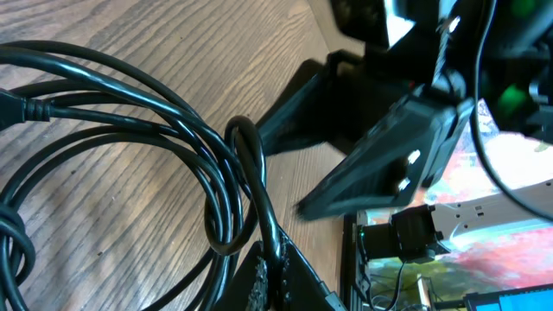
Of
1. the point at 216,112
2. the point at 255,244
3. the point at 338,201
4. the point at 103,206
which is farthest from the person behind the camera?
the point at 216,112

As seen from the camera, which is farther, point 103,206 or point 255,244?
point 103,206

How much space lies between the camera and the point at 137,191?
0.198 m

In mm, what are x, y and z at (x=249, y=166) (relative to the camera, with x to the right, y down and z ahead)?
(-10, 4, 102)

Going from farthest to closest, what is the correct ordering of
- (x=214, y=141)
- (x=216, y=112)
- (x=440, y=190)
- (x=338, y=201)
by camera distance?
(x=440, y=190), (x=216, y=112), (x=338, y=201), (x=214, y=141)

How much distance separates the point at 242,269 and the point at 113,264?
14.2 centimetres

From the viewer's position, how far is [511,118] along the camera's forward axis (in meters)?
0.208

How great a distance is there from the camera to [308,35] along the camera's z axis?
70.2 cm

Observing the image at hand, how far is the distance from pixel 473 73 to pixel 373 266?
402 mm

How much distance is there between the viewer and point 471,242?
413mm

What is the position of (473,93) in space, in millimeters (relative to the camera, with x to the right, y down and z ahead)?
(126, -40, 179)

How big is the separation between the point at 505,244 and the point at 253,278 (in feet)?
5.273

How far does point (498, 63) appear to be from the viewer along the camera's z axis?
19.9cm

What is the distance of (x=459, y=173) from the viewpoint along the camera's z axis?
107.6 centimetres

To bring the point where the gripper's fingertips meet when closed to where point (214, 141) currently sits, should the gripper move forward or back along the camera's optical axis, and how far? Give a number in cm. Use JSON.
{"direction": "forward", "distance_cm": 2.7}

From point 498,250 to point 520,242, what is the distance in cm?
9.2

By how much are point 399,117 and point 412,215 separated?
389 mm

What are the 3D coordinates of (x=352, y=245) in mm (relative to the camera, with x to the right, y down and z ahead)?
(138, 166, 518)

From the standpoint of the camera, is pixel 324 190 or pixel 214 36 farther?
pixel 214 36

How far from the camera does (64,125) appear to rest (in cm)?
16.7

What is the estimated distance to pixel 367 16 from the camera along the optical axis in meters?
0.143

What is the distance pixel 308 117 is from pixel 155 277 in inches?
6.04

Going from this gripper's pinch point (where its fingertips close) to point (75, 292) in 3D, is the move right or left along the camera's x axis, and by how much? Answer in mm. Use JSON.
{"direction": "left", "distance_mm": 109}

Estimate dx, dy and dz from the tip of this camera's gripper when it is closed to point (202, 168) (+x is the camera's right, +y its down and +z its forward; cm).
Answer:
(-3.4, -2.8, 3.5)

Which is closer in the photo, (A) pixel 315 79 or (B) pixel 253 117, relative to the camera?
(A) pixel 315 79

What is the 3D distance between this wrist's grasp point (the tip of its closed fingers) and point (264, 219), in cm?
1.5

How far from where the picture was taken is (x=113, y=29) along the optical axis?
0.214 meters
